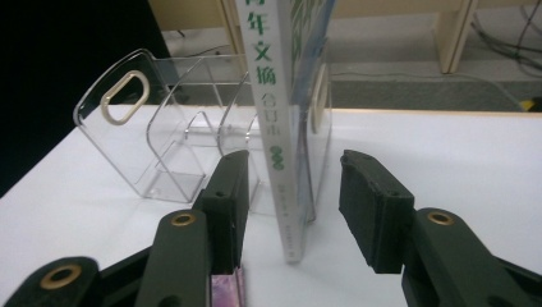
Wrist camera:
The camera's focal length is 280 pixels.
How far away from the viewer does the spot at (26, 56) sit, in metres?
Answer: 1.12
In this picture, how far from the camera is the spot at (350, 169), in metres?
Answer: 0.09
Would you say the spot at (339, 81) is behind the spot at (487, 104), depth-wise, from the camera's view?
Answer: yep
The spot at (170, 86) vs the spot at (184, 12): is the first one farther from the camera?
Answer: nope
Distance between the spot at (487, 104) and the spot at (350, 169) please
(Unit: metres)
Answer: 1.56
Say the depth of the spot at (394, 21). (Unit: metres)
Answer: 1.99
